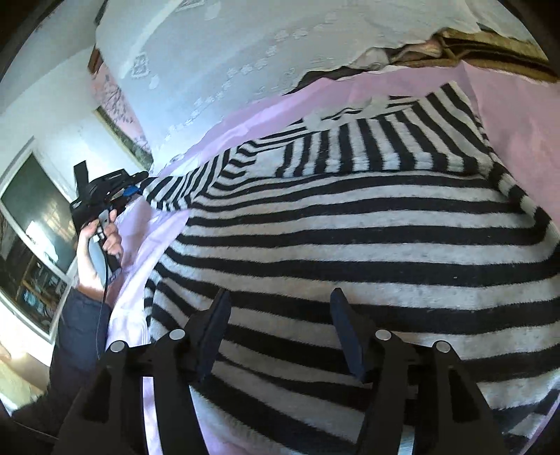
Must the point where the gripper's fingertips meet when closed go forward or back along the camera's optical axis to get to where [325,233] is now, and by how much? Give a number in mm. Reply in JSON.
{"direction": "forward", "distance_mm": 31}

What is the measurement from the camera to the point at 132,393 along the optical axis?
0.047 m

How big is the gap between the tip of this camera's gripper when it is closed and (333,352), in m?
0.046

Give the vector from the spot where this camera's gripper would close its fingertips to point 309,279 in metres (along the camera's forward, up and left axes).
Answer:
(0.013, 0.008, -0.018)

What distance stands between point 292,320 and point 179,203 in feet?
0.998

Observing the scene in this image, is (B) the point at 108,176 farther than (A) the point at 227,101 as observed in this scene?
No

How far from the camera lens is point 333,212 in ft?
0.561

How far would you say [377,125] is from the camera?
0.723 feet

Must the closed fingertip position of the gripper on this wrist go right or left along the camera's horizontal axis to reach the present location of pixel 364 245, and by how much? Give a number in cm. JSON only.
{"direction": "right", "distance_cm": 5.4}

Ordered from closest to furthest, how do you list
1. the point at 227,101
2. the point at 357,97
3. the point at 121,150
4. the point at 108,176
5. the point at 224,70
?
the point at 108,176 < the point at 357,97 < the point at 224,70 < the point at 227,101 < the point at 121,150

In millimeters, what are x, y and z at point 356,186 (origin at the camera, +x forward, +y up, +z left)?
(177, 45, -65)

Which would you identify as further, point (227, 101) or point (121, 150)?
point (121, 150)

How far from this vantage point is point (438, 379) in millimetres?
46

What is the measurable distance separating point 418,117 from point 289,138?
19.8 cm

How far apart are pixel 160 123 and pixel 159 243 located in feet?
2.890

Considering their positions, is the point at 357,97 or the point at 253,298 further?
the point at 357,97

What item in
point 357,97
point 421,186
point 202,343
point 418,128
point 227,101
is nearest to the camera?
point 202,343

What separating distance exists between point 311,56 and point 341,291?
68.5 cm

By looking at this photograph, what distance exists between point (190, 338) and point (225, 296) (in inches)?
1.31

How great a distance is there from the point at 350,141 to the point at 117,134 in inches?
75.28

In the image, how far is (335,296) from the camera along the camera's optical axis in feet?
0.349

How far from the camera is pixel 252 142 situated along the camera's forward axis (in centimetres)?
36.4

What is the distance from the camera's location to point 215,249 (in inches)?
8.61

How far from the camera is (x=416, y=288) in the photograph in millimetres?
101

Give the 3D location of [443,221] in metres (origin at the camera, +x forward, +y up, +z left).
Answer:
(0.114, 0.011, -0.108)

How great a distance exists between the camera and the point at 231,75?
60.7 centimetres

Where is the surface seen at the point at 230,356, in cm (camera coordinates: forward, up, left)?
(12.7, -8.0, 3.5)
